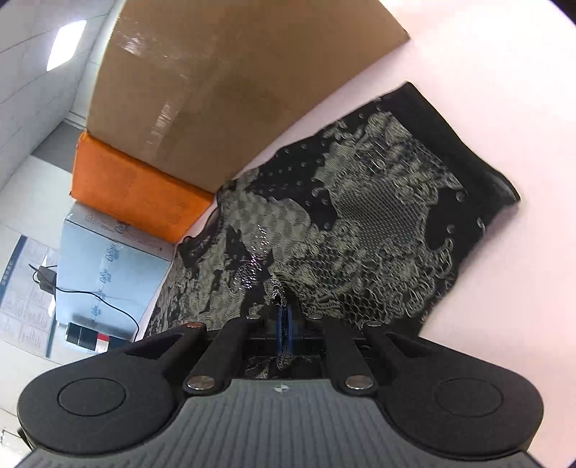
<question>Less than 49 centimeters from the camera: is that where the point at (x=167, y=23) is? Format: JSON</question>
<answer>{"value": true}</answer>
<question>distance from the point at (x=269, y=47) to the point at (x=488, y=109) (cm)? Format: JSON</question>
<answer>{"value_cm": 24.1}</answer>
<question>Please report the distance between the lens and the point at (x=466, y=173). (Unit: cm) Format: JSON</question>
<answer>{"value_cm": 12.8}</answer>
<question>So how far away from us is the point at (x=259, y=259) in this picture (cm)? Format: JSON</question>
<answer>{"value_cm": 29.2}</answer>
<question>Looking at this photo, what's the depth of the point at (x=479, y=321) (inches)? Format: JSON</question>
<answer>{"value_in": 4.2}</answer>
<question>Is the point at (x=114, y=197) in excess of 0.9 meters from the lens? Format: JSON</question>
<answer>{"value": false}</answer>
